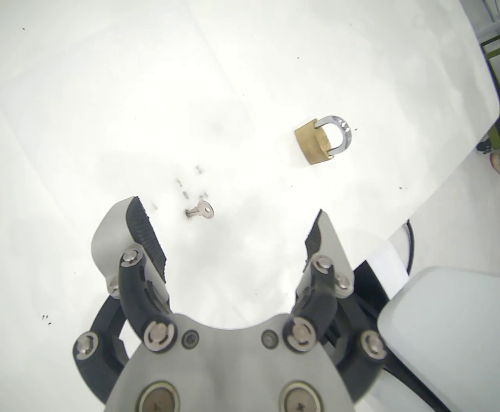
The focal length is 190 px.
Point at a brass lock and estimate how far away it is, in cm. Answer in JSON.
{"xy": [313, 141], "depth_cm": 19.6}
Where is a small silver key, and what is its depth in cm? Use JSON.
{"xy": [204, 209], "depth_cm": 19.5}
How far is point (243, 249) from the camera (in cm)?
21.4
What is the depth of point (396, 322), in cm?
22.4
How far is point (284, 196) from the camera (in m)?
0.220
